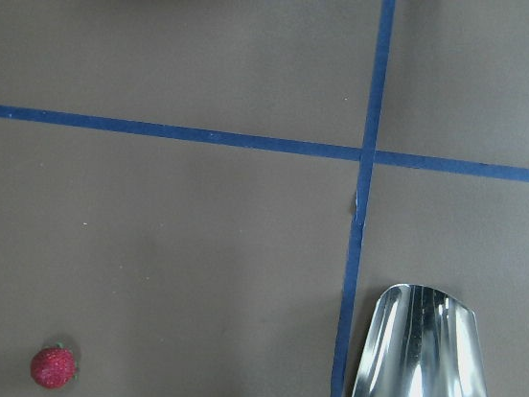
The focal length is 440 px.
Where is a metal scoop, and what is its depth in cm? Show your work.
Pixel: (417, 375)
Endpoints: (356, 372), (483, 372)
Size in pixels = 483 - 356 = 127 px
Actual size: about 9.3 cm
Depth = focal length * actual size / size in pixels = 440 * 9.3 / 127 = 32.2 cm
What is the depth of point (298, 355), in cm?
34.5
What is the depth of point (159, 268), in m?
0.35
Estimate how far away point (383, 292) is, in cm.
33.7
